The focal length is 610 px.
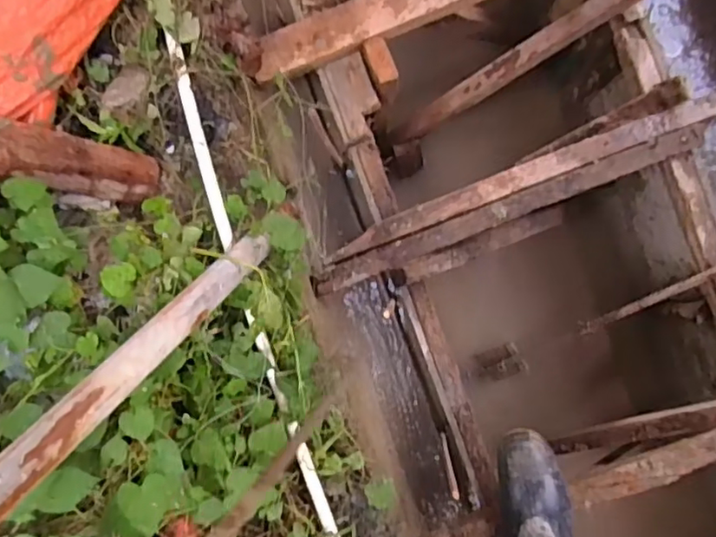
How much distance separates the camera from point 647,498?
1.672m

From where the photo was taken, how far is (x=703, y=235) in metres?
1.142

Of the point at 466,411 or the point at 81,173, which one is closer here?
the point at 81,173

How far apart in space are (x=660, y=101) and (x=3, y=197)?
1.086 m

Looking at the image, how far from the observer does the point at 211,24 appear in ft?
3.379

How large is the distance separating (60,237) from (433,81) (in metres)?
1.103

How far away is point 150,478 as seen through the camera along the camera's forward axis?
73.5 centimetres

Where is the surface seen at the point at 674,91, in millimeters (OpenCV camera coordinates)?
(569, -314, 1102)

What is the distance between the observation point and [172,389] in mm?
896

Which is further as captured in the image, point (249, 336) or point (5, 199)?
point (249, 336)

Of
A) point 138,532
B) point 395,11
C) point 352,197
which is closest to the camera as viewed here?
point 138,532

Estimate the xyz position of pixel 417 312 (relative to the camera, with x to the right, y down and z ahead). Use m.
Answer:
(0.117, 0.090, 1.185)

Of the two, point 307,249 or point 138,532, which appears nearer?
point 138,532

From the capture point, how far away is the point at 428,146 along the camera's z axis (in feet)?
5.390

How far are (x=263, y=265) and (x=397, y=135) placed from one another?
2.177 feet

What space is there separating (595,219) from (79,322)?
127.4cm

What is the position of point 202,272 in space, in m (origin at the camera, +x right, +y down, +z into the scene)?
(-0.228, 0.009, 0.894)

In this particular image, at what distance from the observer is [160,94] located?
3.298ft

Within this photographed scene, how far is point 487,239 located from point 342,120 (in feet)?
1.238

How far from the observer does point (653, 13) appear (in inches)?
47.97

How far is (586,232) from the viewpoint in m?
1.614

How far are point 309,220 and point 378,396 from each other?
1.327ft

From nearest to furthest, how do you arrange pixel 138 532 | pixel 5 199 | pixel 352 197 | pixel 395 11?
1. pixel 138 532
2. pixel 5 199
3. pixel 395 11
4. pixel 352 197
